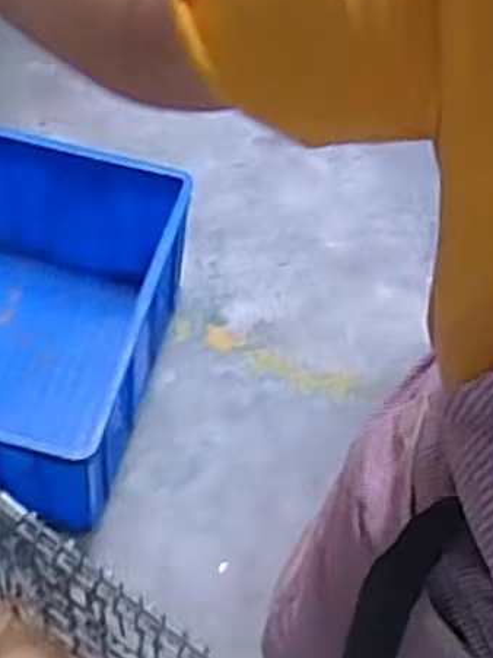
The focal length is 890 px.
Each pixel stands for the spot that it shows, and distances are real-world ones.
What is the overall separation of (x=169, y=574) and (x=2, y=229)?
648 mm

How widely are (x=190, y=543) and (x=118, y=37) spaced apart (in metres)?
1.064

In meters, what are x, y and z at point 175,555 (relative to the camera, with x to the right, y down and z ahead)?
(-0.107, 0.337, 1.324)

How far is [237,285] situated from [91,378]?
12.67 inches

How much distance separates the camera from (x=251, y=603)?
1.293 meters

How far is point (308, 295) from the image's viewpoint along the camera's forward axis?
160.3cm

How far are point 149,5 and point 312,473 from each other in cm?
112.3

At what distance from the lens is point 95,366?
1.454m

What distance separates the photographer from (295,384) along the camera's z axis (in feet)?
4.915

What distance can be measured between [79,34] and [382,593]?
323mm

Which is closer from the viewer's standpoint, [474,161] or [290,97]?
[474,161]

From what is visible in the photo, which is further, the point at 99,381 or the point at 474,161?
the point at 99,381

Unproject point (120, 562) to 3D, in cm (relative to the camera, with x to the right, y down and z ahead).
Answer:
(-18.6, 34.2, 129.7)

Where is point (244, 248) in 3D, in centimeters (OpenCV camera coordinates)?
(-0.6, -14.8, 163.4)

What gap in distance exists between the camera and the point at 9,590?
39.87 inches

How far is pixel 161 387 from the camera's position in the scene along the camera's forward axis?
1.461m

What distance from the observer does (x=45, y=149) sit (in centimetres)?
145.1

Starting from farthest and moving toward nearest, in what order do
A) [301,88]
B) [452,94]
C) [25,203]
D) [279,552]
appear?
[25,203]
[279,552]
[301,88]
[452,94]

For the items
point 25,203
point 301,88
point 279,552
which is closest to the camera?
point 301,88

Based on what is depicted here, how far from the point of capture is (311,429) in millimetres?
1452

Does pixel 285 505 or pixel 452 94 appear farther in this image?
pixel 285 505

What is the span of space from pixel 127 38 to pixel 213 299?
1.193m

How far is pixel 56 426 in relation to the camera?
54.74 inches
